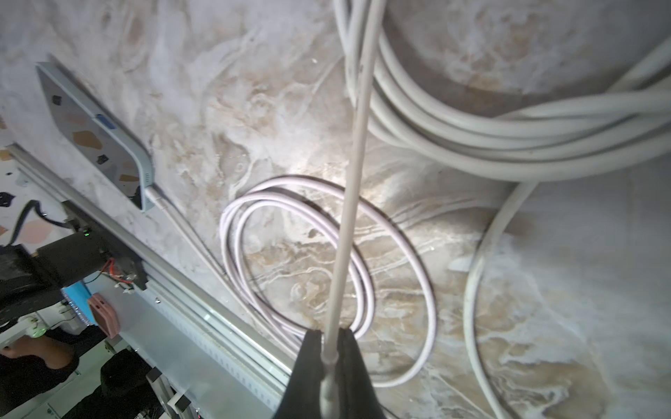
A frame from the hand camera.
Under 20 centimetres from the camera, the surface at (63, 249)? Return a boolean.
false
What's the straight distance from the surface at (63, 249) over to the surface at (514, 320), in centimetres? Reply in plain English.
The segment joining the surface at (63, 249) and the surface at (514, 320) has a length of 51.7 centimetres.
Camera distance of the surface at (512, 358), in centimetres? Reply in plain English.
In this image, the depth of the surface at (512, 358) is roughly 12.2 centimetres.
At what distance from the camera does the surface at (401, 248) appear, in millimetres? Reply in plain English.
The depth of the surface at (401, 248) is 124 millimetres.
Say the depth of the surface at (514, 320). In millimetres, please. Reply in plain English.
The surface at (514, 320) lies at roughly 113 millimetres from the camera.
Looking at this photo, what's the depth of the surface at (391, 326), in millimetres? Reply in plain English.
Looking through the camera, the surface at (391, 326) is about 153 millimetres away.
